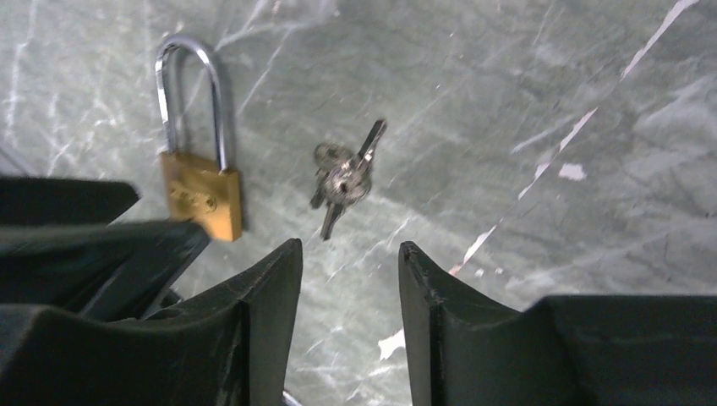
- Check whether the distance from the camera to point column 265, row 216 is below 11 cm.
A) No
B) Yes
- A)
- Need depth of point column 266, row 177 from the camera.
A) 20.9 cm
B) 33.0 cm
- A)
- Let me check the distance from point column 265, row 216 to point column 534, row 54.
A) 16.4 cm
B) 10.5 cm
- A)
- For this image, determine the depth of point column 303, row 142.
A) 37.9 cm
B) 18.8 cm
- B)
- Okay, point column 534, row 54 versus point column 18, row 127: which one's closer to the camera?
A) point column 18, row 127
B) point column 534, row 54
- B)
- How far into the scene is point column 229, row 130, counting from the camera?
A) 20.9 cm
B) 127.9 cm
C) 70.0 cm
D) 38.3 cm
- A)
